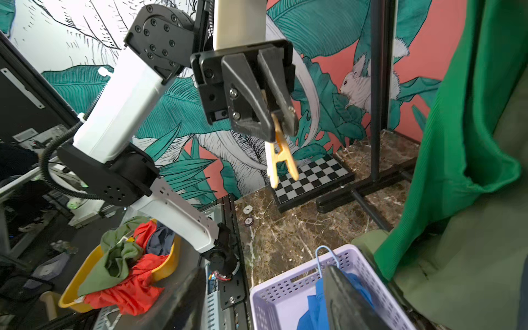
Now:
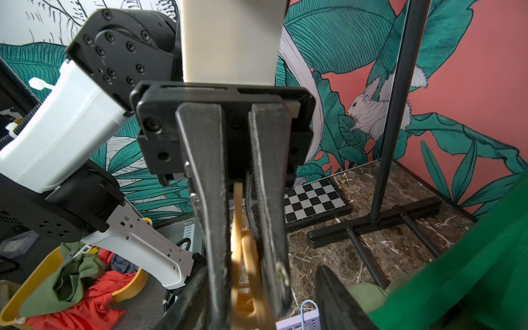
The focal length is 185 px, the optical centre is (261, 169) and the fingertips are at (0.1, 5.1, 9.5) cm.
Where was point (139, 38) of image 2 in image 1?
[171, 21]
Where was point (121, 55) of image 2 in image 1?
[160, 34]
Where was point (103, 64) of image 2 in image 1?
[148, 42]
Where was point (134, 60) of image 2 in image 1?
[168, 38]
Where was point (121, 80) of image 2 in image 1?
[159, 54]
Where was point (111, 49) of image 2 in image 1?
[154, 30]
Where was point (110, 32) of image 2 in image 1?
[153, 19]
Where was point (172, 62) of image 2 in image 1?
[193, 37]
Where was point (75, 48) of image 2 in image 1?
[129, 38]
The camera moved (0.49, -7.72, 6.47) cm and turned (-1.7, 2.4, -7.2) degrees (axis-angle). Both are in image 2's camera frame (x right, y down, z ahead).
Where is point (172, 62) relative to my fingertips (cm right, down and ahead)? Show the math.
Same point in image 1: (193, 37)
Lens distortion: small, but non-square pixels can throw off triangulation
Depth ≈ 14.4 cm
Right of the camera ≈ -7.0 cm
Down from the camera ≈ -7.8 cm
Offset = (right, down, depth) − fingertips = (-7.0, -7.8, 14.4) − (0.1, 5.1, 9.5) = (-7.1, -12.9, 4.9) cm
Between the fingers? no
